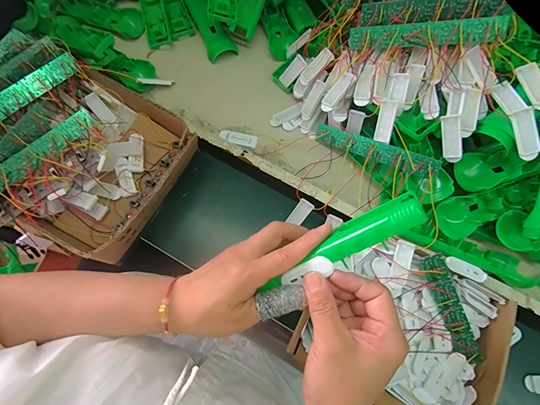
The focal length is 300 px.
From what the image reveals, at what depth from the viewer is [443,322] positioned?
1.165 ft

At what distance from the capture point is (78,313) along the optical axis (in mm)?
237

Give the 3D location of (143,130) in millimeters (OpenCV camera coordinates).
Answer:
(-183, -104, 437)

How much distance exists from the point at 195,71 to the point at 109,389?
447mm

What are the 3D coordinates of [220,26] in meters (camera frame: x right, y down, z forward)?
(-0.080, -0.284, 0.487)

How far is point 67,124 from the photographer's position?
36.4cm

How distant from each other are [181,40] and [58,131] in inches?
9.87

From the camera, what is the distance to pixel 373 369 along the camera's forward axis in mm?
211

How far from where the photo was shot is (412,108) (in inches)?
14.72

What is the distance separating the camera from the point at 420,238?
1.214 feet

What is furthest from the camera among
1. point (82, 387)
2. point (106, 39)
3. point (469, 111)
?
point (106, 39)

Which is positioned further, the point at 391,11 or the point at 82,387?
the point at 391,11

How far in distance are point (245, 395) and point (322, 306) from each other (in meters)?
0.121

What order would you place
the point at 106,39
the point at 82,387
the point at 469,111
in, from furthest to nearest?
the point at 106,39, the point at 469,111, the point at 82,387

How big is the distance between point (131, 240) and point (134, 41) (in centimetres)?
33.9

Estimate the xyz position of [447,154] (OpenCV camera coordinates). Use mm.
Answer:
(214, -58, 363)

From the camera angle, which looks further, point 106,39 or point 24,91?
point 106,39

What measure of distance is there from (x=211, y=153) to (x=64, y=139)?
189 millimetres

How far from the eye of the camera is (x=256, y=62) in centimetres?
49.7

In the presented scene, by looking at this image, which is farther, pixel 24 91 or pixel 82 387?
pixel 24 91

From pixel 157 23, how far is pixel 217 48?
0.346 feet

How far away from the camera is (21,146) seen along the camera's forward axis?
1.144 feet

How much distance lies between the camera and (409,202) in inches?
8.43
